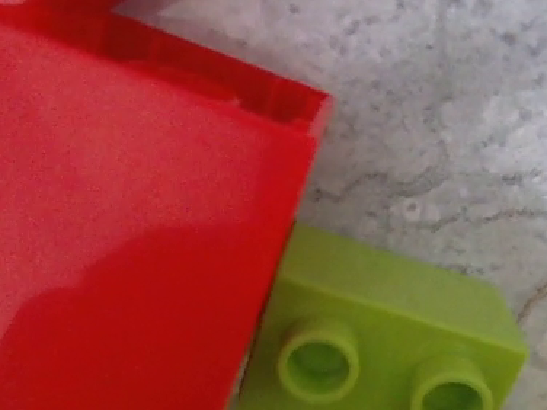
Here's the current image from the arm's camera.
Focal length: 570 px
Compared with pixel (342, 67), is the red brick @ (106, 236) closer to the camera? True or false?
True.

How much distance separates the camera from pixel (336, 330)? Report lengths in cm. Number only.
6.2

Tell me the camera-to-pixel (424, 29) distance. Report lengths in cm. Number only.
7.2

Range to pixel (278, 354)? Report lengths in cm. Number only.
6.4

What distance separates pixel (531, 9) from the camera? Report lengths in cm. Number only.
7.0

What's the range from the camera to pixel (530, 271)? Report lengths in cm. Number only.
7.9

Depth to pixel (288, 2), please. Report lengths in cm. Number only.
7.4

